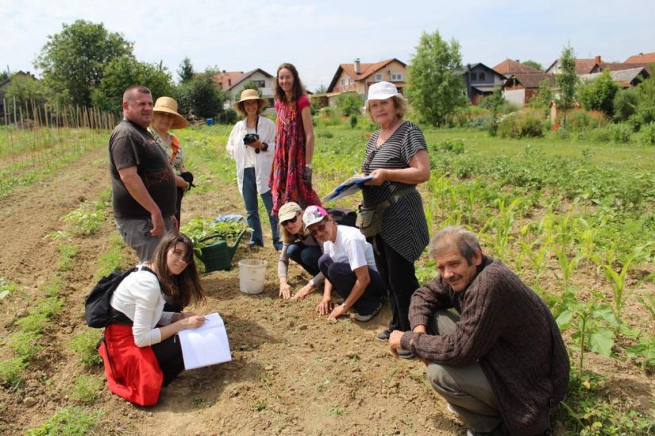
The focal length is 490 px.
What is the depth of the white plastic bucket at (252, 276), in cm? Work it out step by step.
Endpoints: (252, 258), (252, 294)
Real size ≈ 31.0 cm
Size in the image = 294 − 258 = 36 px
Depth = focal length × real size / size in the image = 490 × 31.0 / 36 = 421.9 cm
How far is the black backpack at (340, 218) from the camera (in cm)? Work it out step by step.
Endpoints: (327, 211), (357, 217)
Real size ≈ 25.7 cm
Size in the image = √((357 − 327)² + (217 − 211)²) = 31 px
Depth = focal length × real size / size in the image = 490 × 25.7 / 31 = 406.2 cm
